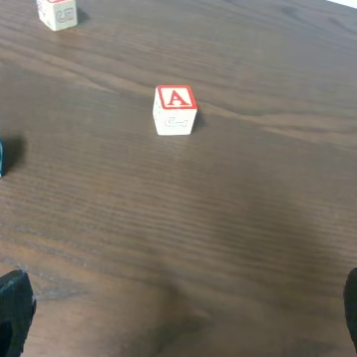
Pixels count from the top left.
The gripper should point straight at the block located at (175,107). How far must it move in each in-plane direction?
The offset is 0.8 centimetres to the left and 1.5 centimetres up.
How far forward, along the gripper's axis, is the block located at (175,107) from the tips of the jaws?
Looks like 18.4 centimetres.
